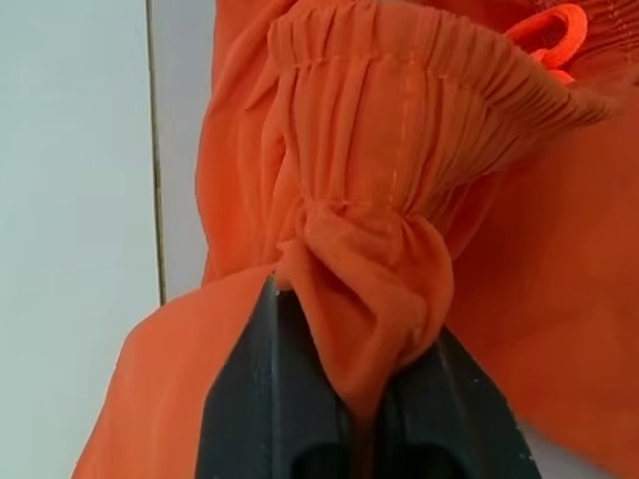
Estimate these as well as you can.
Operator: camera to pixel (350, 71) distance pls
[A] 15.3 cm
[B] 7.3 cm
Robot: [B] 7.3 cm
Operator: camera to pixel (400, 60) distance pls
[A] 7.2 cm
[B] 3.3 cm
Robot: [A] 7.2 cm
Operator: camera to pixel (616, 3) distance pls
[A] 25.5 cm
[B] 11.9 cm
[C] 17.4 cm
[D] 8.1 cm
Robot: [B] 11.9 cm
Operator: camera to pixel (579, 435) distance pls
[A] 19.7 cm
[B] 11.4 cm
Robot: [A] 19.7 cm
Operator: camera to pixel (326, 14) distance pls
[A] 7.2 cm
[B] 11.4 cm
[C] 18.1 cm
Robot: [A] 7.2 cm
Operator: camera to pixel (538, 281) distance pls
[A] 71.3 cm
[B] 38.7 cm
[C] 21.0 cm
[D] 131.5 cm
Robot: [C] 21.0 cm
